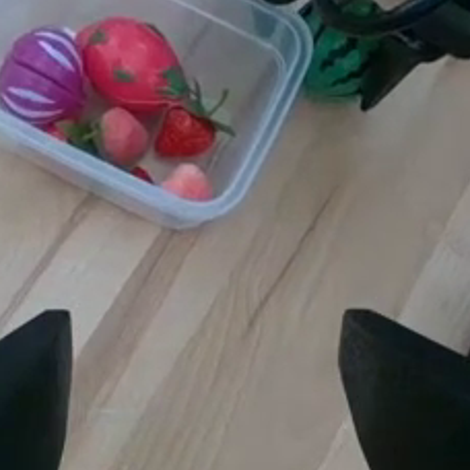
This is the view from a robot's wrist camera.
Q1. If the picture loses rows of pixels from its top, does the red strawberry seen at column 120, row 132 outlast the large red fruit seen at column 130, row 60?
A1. yes

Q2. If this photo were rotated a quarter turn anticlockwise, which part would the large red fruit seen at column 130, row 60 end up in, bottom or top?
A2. bottom

